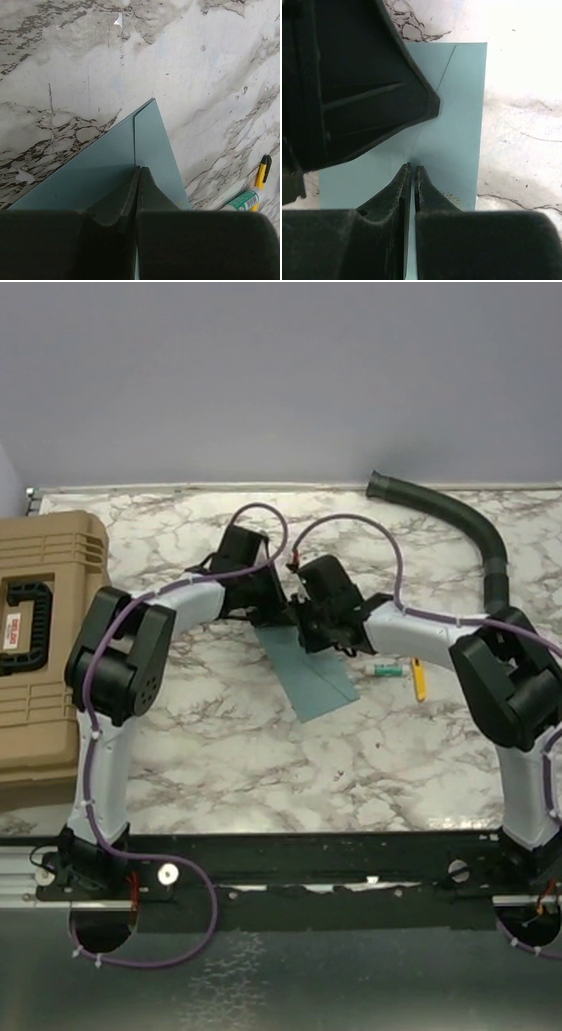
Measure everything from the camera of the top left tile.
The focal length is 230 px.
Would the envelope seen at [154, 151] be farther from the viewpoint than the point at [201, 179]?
No.
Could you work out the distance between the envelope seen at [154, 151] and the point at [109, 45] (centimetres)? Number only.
7.4
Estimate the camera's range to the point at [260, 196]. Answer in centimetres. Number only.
28.2
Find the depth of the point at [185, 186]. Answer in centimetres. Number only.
20.0
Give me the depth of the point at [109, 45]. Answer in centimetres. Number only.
11.1
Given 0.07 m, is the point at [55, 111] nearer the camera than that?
No.
